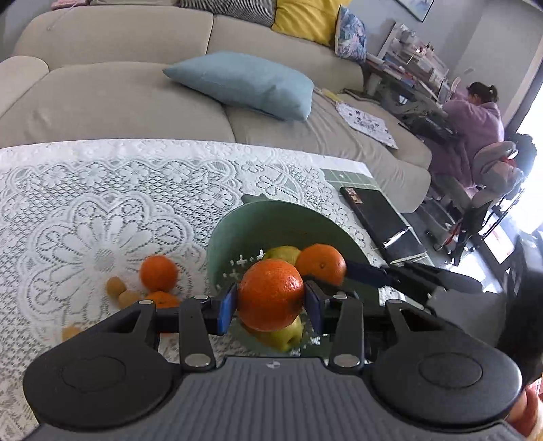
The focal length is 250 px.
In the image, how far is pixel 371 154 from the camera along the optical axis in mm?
864

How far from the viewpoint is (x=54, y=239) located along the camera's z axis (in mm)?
240

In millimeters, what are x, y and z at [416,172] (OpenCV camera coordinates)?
(674, -252, 1032)

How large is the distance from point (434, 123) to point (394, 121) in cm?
59.3

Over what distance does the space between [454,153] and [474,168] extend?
0.514 ft

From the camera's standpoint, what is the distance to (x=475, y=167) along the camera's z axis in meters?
1.10

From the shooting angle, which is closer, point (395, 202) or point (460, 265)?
point (395, 202)

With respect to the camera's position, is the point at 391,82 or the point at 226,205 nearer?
the point at 226,205

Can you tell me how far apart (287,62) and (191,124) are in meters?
0.86

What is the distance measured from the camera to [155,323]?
8.3 cm

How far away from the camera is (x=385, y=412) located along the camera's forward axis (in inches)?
1.57

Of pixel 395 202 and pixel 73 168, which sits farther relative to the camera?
pixel 395 202

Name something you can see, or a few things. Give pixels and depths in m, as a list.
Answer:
- orange [270,295]: 0.133 m

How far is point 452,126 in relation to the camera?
1.11m

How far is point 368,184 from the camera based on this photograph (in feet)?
2.14

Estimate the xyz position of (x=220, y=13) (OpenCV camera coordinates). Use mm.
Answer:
(-245, -1000, 853)

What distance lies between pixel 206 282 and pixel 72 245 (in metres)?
0.19

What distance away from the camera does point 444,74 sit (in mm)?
1428
